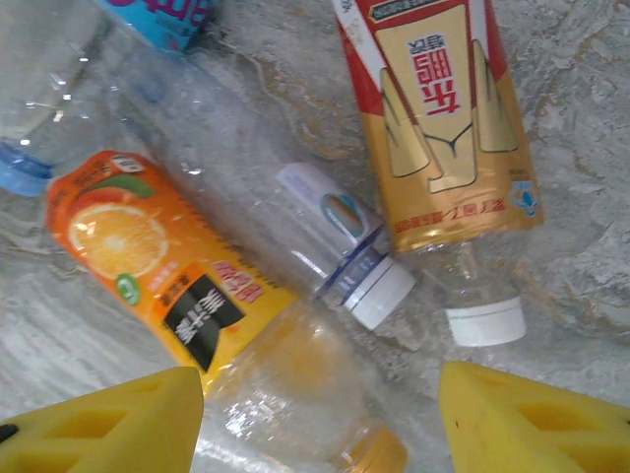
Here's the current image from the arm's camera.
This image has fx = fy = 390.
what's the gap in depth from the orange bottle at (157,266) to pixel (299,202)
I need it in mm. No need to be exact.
About 35 millimetres.
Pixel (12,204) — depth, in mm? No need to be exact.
About 256 millimetres.
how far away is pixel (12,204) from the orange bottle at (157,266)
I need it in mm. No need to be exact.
About 165 millimetres.
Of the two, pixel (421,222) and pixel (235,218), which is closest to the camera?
Pixel (421,222).
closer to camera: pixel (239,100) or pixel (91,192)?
Pixel (91,192).
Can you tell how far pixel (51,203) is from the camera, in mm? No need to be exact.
About 180 millimetres.
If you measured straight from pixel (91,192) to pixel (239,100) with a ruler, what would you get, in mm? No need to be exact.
About 100 millimetres.
